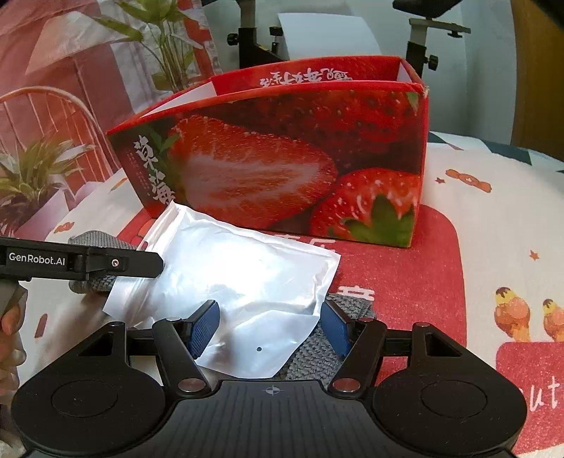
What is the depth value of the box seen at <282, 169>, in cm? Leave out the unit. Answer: 18.8
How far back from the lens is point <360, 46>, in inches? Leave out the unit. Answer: 26.2
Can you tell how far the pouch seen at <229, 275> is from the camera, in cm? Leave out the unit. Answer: 15.9
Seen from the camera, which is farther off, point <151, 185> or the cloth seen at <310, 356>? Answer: point <151, 185>
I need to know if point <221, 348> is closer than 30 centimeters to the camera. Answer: Yes
